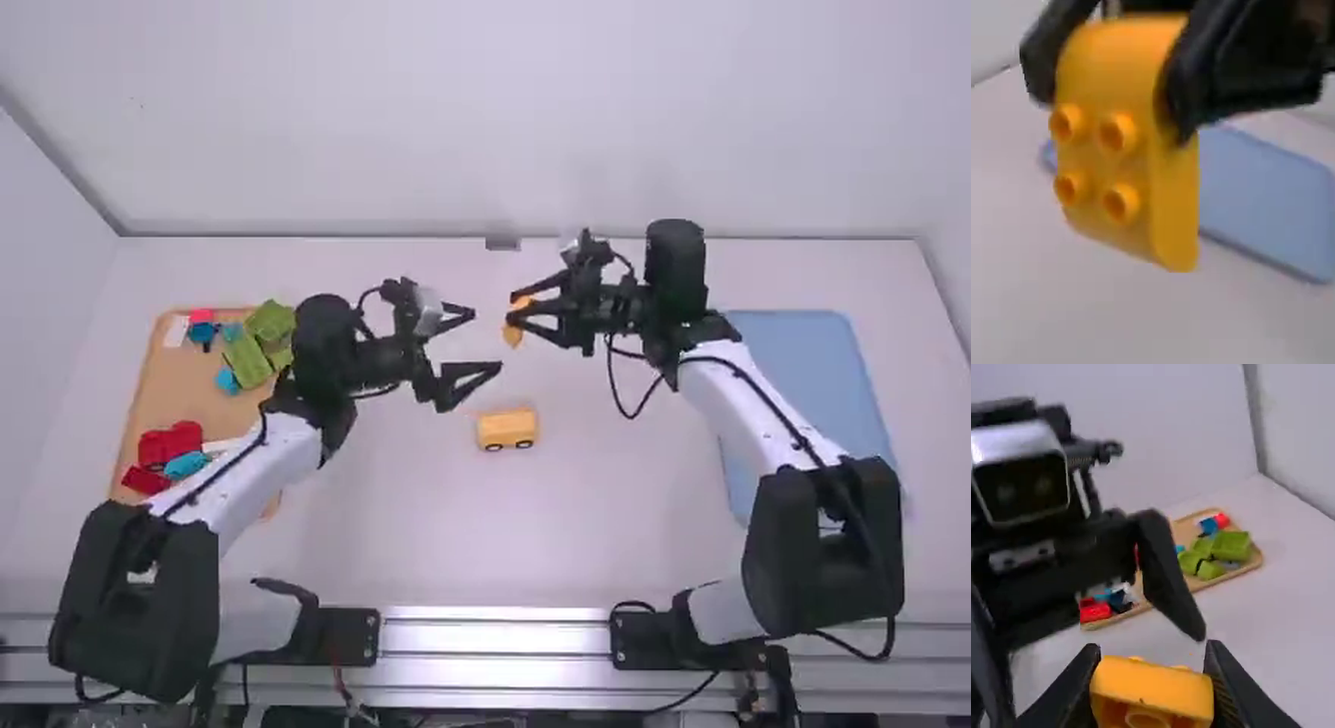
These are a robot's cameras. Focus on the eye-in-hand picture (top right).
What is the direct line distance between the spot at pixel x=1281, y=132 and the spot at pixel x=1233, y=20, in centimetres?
76.2 centimetres

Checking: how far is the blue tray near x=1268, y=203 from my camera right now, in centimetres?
63.4 centimetres

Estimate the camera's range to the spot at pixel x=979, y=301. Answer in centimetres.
39.6 centimetres

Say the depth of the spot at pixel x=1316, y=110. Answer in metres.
0.876 metres

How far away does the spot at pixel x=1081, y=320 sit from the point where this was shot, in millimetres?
411 millimetres

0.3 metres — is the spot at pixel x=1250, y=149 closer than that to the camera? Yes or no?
No

